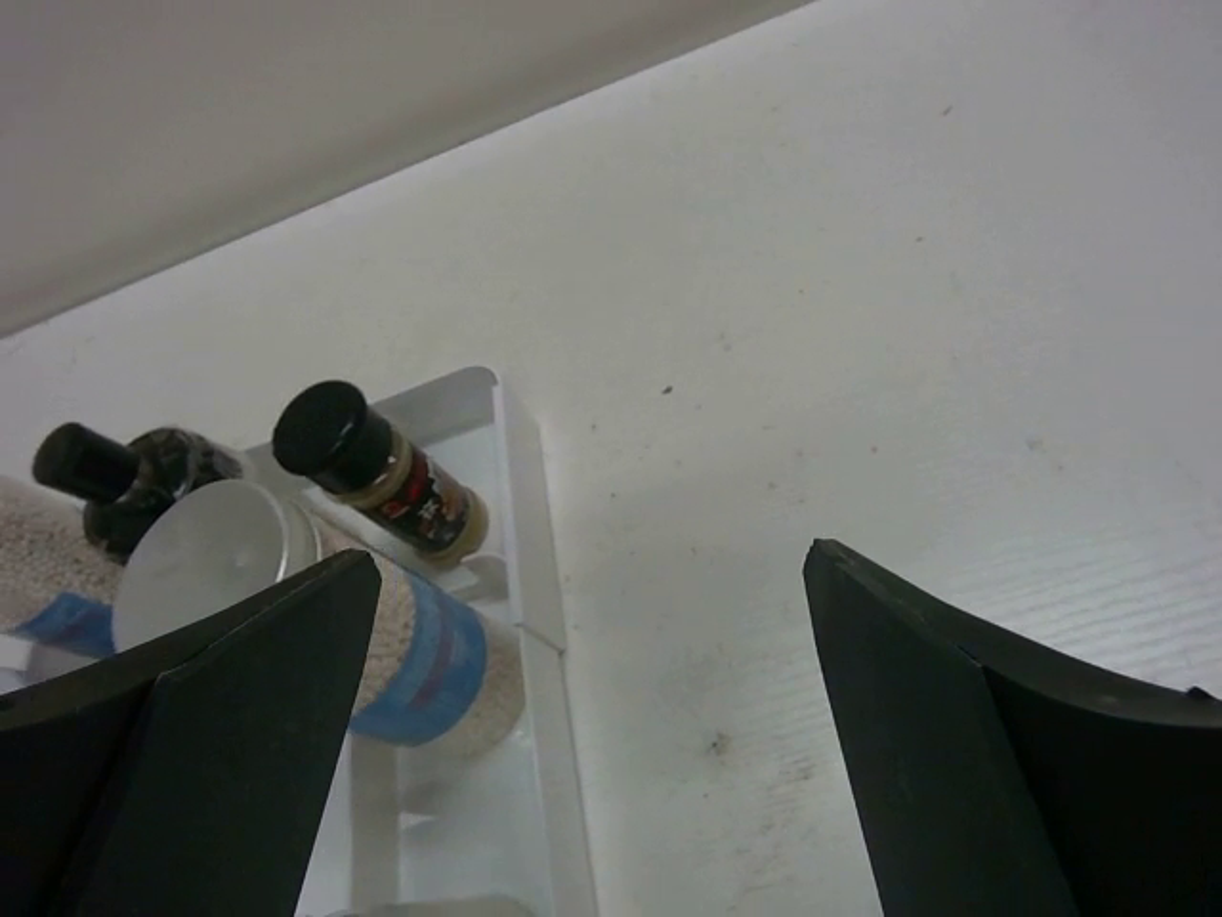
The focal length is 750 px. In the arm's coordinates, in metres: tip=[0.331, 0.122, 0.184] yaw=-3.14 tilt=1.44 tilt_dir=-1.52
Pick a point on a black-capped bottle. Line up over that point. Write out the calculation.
Black-capped bottle: at (333, 440)
Going straight down, the gripper lands at: (755, 736)
Gap right in the picture ~ -0.123 m
Gap up in the picture ~ 0.092 m
Picture right, in the arm's axes = (cos(yaw), sin(yaw)) = (cos(-3.14), sin(-3.14)) = (-1.000, -0.002)
Picture up, in the arm's axes = (-sin(yaw), cos(yaw)) = (0.002, -1.000)
Move = gap right * picture right + gap up * picture up = -0.123 * (-1.000, -0.002) + 0.092 * (0.002, -1.000) = (0.123, -0.092) m
New position = tip + move = (0.331, 0.122) + (0.123, -0.092) = (0.454, 0.030) m
Length of the move = sqrt(0.123**2 + (-0.092)**2) = 0.154 m
Lined up to begin with (within 0.02 m)? 0.154 >= 0.02, so no
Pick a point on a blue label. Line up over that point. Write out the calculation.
Blue label: at (430, 692)
Going straight down, the gripper lands at: (755, 736)
Gap right in the picture ~ -0.093 m
Gap up in the picture ~ 0.007 m
Picture right, in the arm's axes = (cos(yaw), sin(yaw)) = (cos(-3.14), sin(-3.14)) = (-1.000, -0.002)
Picture up, in the arm's axes = (-sin(yaw), cos(yaw)) = (0.002, -1.000)
Move = gap right * picture right + gap up * picture up = -0.093 * (-1.000, -0.002) + 0.007 * (0.002, -1.000) = (0.093, -0.007) m
New position = tip + move = (0.331, 0.122) + (0.093, -0.007) = (0.424, 0.115) m
Length of the move = sqrt(0.093**2 + (-0.007)**2) = 0.093 m
Lined up to begin with (within 0.02 m)? 0.093 >= 0.02, so no
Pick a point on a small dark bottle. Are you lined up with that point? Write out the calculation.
Small dark bottle: at (134, 482)
Going straight down, the gripper lands at: (755, 736)
Gap right in the picture ~ -0.199 m
Gap up in the picture ~ 0.082 m
Picture right, in the arm's axes = (cos(yaw), sin(yaw)) = (cos(-3.14), sin(-3.14)) = (-1.000, -0.002)
Picture up, in the arm's axes = (-sin(yaw), cos(yaw)) = (0.002, -1.000)
Move = gap right * picture right + gap up * picture up = -0.199 * (-1.000, -0.002) + 0.082 * (0.002, -1.000) = (0.199, -0.082) m
New position = tip + move = (0.331, 0.122) + (0.199, -0.082) = (0.530, 0.040) m
Length of the move = sqrt(0.199**2 + (-0.082)**2) = 0.215 m
Lined up (within 0.02 m)? 0.215 >= 0.02, so no
